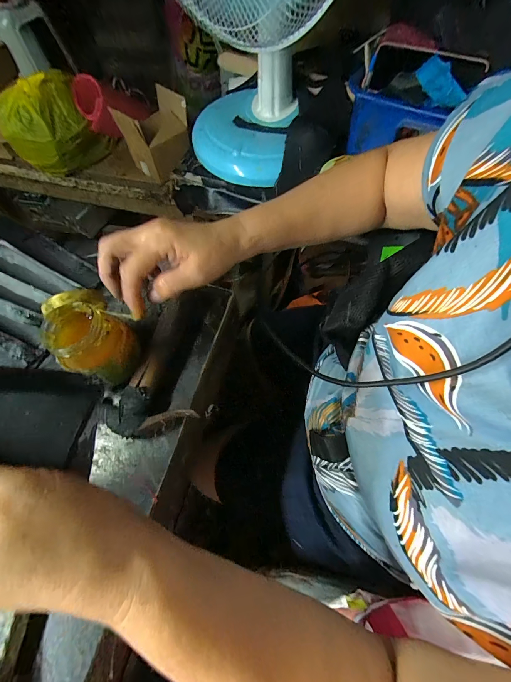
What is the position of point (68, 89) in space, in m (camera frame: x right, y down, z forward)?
(-0.509, -0.684, 0.821)

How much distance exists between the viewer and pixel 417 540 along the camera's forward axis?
0.640ft

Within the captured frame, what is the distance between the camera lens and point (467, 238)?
0.204 meters

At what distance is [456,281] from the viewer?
8.40 inches

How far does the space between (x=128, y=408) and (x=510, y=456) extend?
0.965ft

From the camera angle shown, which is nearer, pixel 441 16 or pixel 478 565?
pixel 478 565

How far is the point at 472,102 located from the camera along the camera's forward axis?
227 millimetres

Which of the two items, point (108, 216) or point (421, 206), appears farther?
point (108, 216)

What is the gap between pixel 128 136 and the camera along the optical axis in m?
0.817

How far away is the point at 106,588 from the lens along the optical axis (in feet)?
0.426

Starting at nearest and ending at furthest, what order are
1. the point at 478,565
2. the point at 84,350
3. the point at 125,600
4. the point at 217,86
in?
the point at 125,600 → the point at 478,565 → the point at 84,350 → the point at 217,86

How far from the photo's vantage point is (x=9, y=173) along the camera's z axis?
1033 millimetres

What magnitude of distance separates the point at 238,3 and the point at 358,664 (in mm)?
731

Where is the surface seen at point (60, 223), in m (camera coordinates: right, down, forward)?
(-0.782, -0.471, 1.213)

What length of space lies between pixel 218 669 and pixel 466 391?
0.203 m

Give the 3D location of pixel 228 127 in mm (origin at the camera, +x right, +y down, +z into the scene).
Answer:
(-53, -422, 596)

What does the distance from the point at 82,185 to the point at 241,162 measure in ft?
2.215

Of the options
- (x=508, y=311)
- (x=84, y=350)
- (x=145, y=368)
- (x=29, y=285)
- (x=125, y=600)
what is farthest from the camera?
(x=29, y=285)

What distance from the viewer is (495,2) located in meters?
0.449

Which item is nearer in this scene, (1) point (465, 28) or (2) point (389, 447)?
(2) point (389, 447)

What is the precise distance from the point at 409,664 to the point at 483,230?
275 mm

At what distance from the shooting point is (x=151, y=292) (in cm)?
27.0

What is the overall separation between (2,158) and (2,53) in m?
0.286
